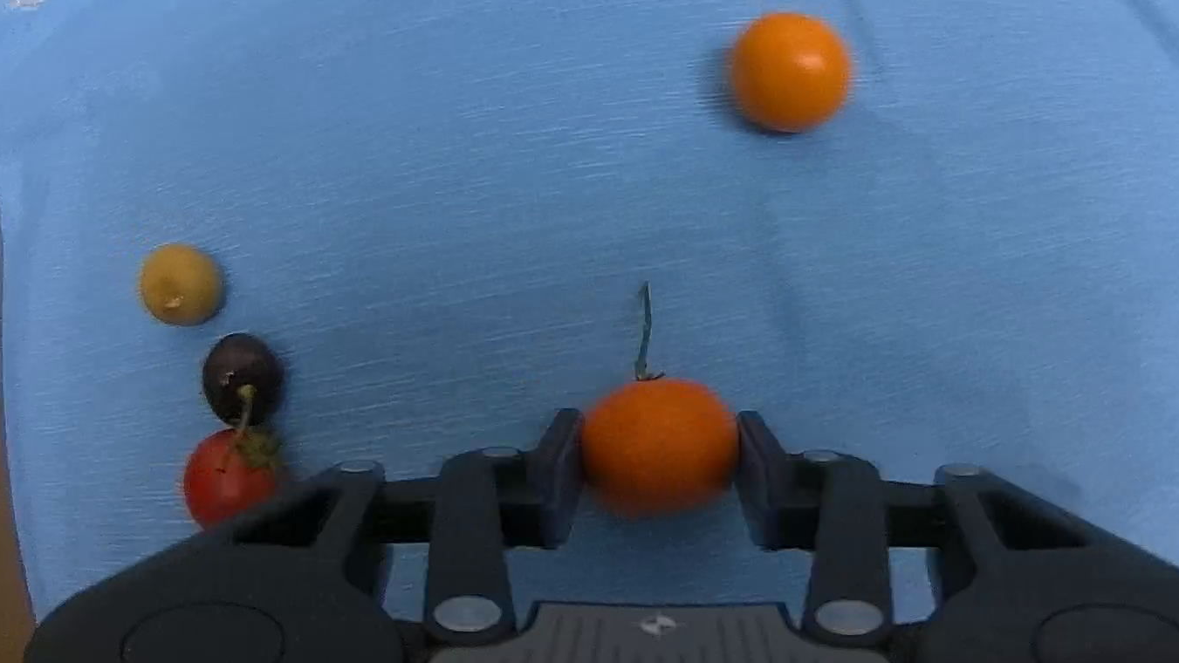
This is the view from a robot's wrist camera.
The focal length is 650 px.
As seen in the photo, which lies farther from the camera: the red fruit @ <231, 471> or the orange fruit @ <789, 70>? Answer: orange fruit
I'm curious how wide the orange fruit @ <789, 70> is. I need it in inches. Answer: 1.4
